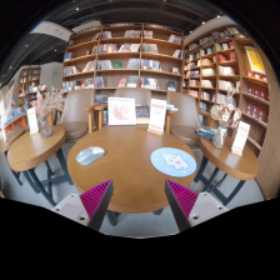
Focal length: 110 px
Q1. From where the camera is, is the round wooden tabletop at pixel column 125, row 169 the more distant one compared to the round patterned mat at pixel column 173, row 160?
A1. no

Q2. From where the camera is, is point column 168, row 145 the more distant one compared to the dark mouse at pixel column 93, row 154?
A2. yes

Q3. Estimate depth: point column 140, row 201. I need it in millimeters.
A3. 260 mm

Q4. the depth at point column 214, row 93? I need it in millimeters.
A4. 2210 mm

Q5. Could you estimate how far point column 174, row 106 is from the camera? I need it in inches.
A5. 49.2 in

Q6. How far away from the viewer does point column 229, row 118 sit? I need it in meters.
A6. 0.439 m

